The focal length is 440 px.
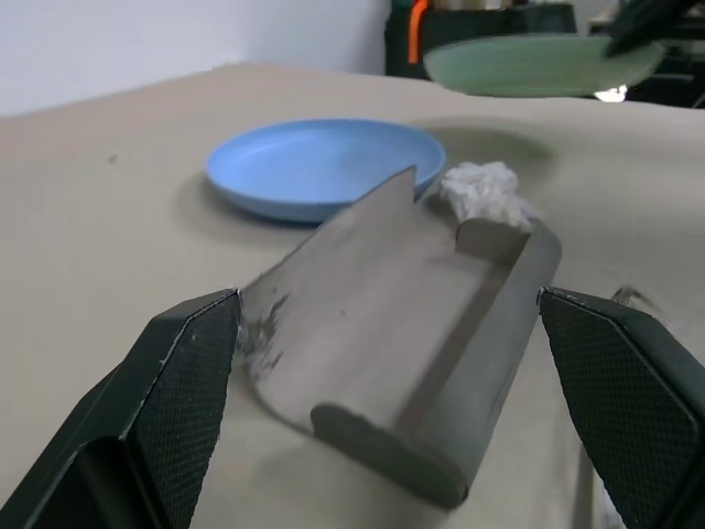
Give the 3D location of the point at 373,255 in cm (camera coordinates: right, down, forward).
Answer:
(1.0, -0.6, 21.3)

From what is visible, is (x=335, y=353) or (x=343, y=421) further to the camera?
(x=335, y=353)

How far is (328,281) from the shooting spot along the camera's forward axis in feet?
0.60

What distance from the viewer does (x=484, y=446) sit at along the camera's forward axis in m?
0.12

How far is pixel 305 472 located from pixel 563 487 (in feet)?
0.26

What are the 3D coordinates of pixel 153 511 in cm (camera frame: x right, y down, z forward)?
(-2.9, 3.5, 6.1)

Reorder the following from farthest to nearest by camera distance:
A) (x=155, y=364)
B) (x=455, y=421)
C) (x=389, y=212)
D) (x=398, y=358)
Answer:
1. (x=389, y=212)
2. (x=398, y=358)
3. (x=455, y=421)
4. (x=155, y=364)

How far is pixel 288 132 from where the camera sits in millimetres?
392

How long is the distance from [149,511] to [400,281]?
0.545 ft

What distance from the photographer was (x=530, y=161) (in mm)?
341

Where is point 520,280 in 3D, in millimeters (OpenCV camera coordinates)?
(66, 5, 171)

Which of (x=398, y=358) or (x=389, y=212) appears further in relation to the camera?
(x=389, y=212)

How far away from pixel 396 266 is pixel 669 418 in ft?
0.55

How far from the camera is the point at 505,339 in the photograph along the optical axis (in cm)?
14.5

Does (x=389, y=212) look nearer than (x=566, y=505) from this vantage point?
No

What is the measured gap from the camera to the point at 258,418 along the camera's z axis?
0.15 m

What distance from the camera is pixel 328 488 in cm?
13.2

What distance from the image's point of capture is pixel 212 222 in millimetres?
286

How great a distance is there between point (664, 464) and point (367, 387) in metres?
0.11

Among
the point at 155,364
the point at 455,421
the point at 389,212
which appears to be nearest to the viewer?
the point at 155,364

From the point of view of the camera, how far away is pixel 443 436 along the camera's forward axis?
4.54 inches

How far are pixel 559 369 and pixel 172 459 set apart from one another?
0.258ft

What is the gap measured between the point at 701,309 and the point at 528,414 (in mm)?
104
